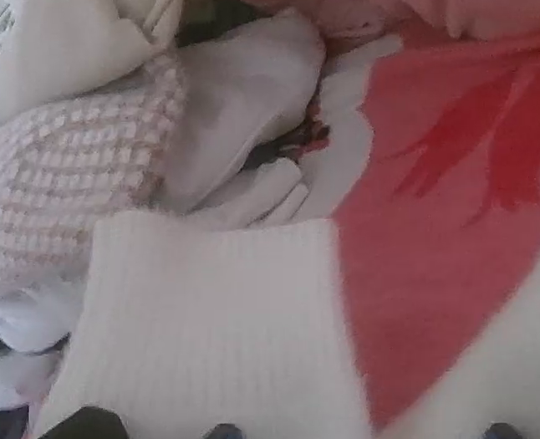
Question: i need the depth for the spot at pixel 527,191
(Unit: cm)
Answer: 20.1

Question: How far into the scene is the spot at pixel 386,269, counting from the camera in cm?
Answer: 23.2

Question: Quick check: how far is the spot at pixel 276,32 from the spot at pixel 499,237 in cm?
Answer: 23.1

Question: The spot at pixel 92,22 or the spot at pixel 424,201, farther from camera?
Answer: spot at pixel 92,22

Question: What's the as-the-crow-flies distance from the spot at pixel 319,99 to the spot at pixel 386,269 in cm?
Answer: 15.4

